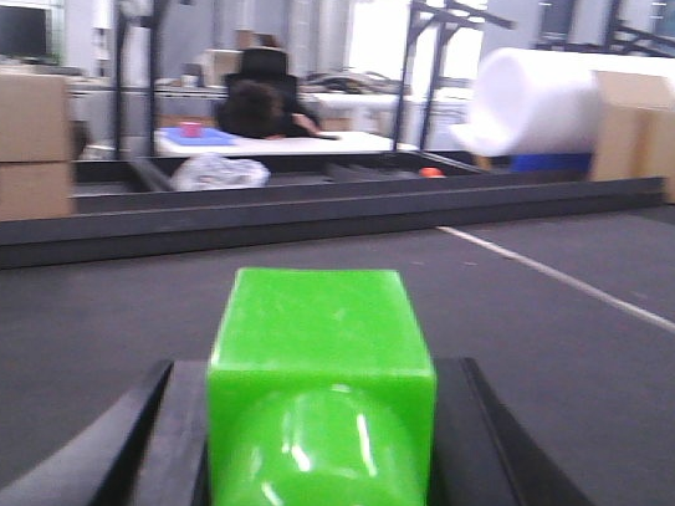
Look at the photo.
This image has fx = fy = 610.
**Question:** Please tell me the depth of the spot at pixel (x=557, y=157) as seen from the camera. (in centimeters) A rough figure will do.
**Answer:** 202 centimeters

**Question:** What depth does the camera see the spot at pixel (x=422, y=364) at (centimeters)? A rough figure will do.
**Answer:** 10 centimeters

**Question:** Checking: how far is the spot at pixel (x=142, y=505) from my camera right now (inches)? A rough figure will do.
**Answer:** 3 inches

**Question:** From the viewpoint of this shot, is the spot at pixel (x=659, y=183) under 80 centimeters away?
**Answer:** no

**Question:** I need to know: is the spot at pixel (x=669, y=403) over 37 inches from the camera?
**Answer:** no

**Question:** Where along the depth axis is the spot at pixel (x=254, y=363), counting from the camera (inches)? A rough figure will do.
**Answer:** 4 inches

